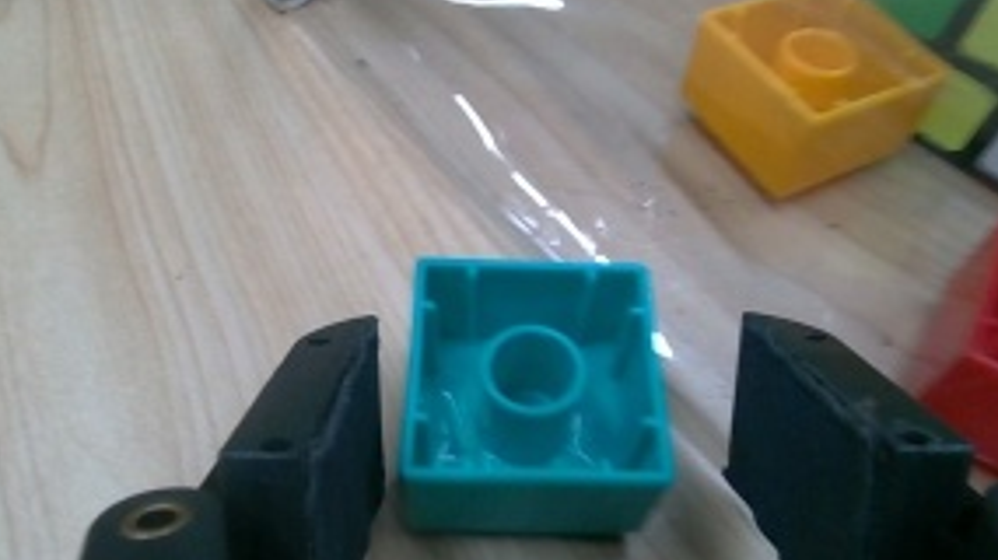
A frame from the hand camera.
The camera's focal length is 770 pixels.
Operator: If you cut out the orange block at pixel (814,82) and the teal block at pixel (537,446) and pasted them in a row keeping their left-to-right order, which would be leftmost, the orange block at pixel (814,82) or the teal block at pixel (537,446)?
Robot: the teal block
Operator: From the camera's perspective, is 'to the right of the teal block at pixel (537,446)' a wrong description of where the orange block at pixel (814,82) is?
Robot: no
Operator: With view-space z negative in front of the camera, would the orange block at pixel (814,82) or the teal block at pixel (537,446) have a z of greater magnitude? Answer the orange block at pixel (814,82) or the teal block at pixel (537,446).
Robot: the orange block
